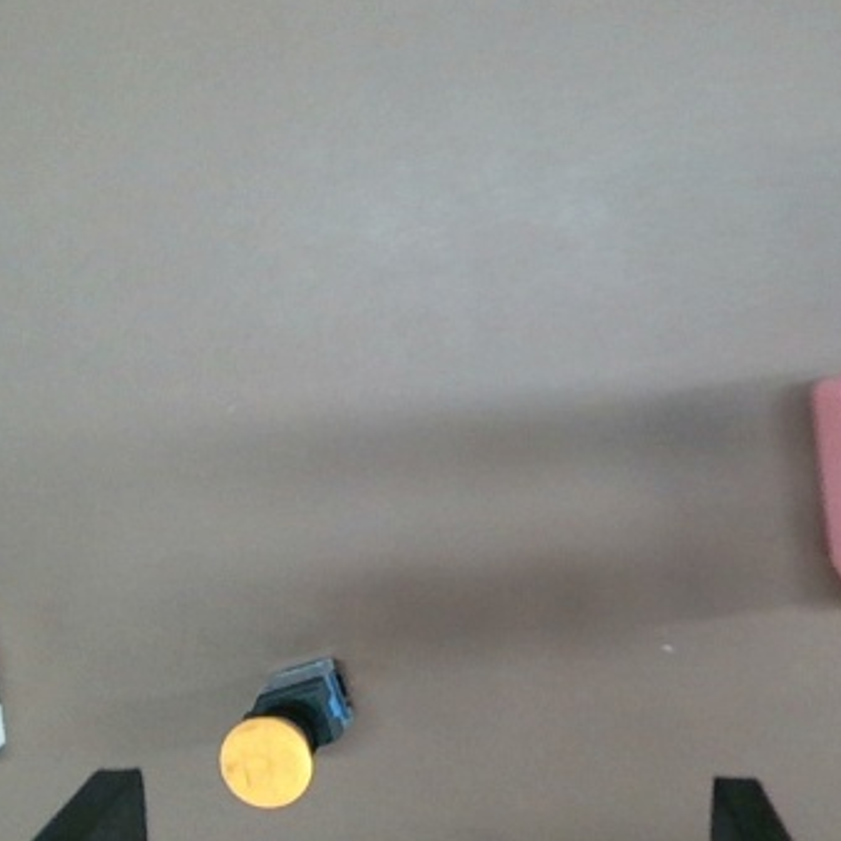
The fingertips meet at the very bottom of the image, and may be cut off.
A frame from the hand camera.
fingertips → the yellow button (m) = 0.25
